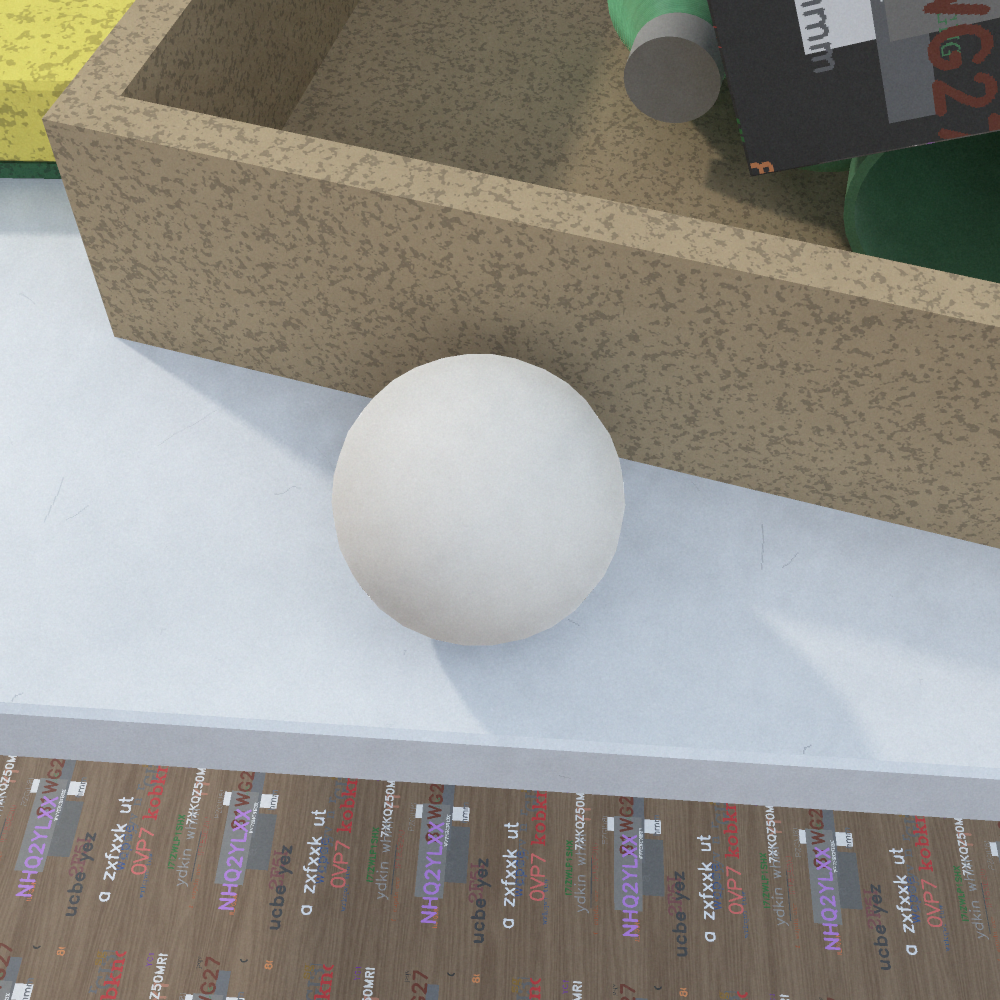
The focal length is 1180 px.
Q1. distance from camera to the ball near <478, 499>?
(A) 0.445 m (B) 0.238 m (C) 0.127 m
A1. B

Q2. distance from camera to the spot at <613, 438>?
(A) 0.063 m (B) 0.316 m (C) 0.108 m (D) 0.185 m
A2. B

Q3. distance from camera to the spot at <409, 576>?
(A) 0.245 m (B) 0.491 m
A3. A

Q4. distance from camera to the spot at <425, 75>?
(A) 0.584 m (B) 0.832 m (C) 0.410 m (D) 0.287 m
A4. C

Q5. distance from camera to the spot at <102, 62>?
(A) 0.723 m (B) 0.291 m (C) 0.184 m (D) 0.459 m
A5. B

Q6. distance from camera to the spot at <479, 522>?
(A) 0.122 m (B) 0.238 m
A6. B

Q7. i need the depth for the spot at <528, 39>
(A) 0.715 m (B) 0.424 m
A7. B

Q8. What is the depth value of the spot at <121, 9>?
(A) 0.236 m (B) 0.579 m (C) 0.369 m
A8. C

